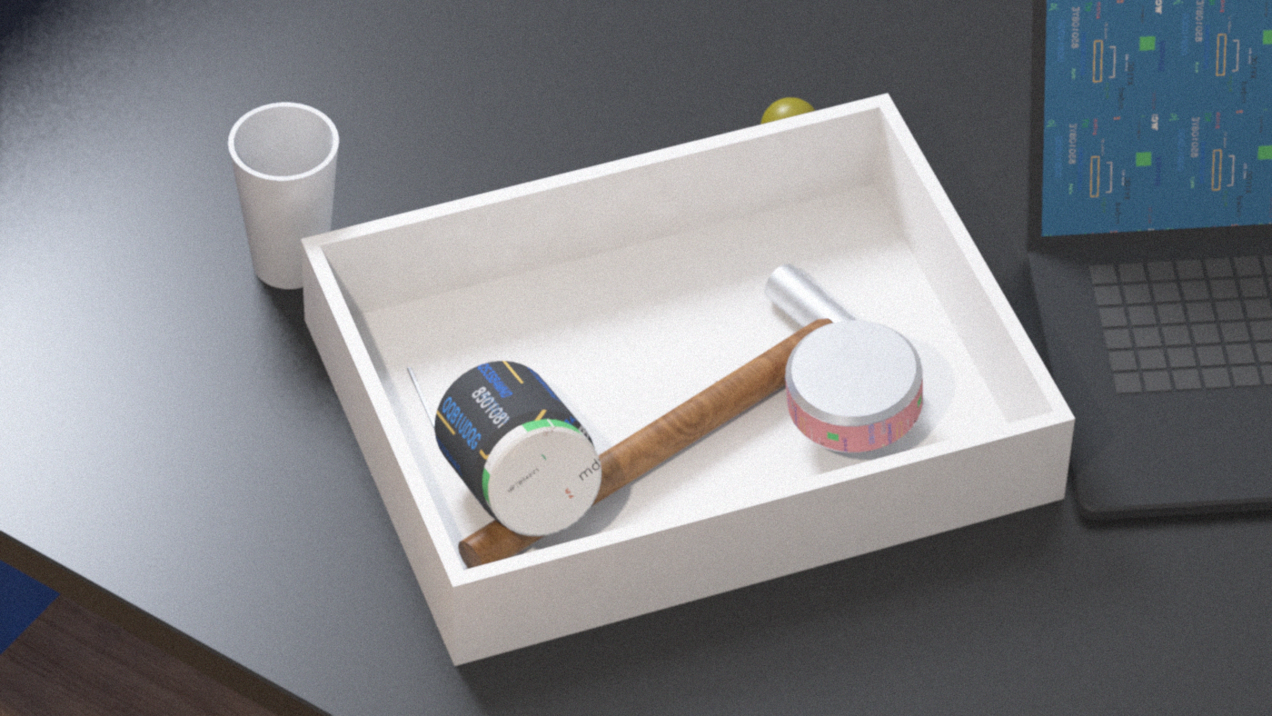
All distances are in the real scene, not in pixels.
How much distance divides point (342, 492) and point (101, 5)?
1.555ft

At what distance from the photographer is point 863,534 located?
9.056 ft

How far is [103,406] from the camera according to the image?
2.844 meters

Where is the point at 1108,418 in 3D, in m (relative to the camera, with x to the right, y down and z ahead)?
(0.297, 0.038, 2.837)

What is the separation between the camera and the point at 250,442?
9.271ft

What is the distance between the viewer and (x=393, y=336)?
113.58 inches

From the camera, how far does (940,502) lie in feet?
9.072

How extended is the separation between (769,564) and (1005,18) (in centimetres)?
53.1

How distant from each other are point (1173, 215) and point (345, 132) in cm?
55.2

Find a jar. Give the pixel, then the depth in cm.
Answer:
[518,448], 269.0 cm

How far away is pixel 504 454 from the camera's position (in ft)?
8.823

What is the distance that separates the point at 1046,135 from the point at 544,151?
1.118ft

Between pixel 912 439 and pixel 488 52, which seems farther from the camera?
pixel 488 52

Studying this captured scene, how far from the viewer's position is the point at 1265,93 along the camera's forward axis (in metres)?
2.903

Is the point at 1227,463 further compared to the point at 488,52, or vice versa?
the point at 488,52

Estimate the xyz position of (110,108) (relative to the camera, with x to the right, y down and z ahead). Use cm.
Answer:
(-35.2, -16.7, 302.4)

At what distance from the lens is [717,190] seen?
293.4 centimetres
